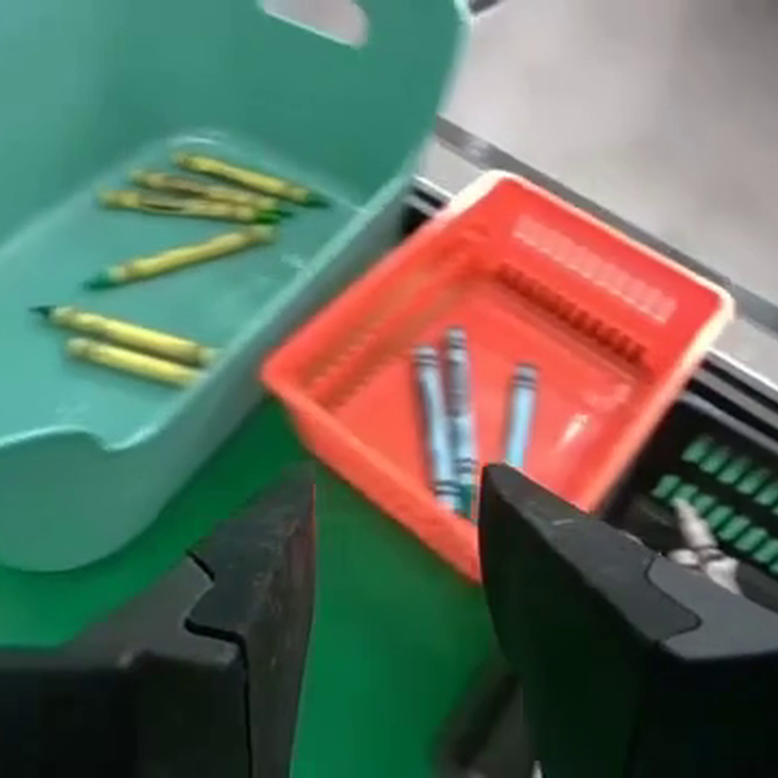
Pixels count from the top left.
- Would a small pan to the left move the yellow crayon at (180, 258) closer to the edge of the picture?
= no
- Would the yellow crayon at (180, 258) be right of centre in a horizontally flipped copy of this image?
= yes
